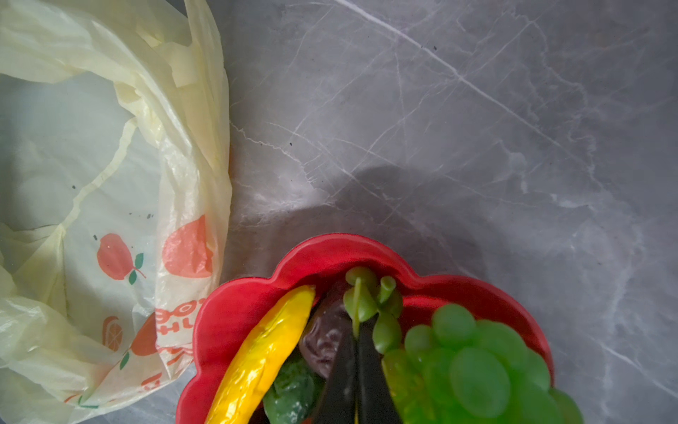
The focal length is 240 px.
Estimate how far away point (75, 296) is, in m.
0.247
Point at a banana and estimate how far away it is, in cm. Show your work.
Location: (271, 348)
Edge pixels: (242, 344), (280, 368)
Apparent span = sqrt((280 - 242)**2 + (368 - 344)**2) = 45 px
Real span ~ 2.9 cm
Distance = focal length * real span / apparent span = 240 * 2.9 / 45 = 15.5 cm
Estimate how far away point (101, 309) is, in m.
0.242
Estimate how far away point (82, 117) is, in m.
0.223
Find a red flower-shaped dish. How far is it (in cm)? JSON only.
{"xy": [238, 312], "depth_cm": 16.7}
